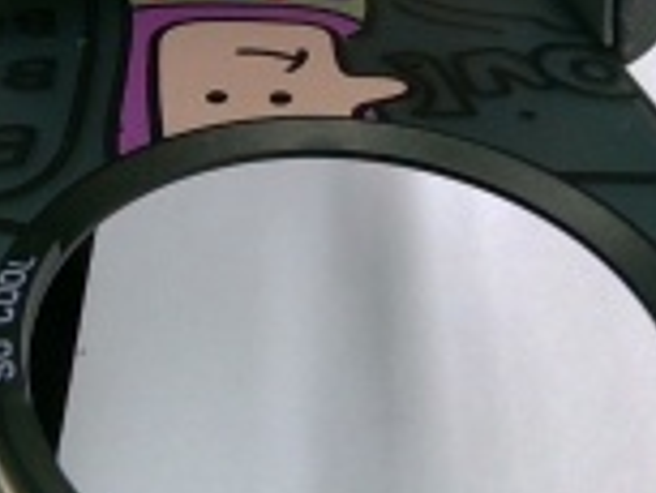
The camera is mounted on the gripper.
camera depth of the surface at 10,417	5.9cm
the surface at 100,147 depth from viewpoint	8.0cm
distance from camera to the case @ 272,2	10.3cm
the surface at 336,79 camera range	8.9cm
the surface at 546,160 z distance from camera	8.4cm
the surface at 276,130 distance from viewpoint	8.2cm
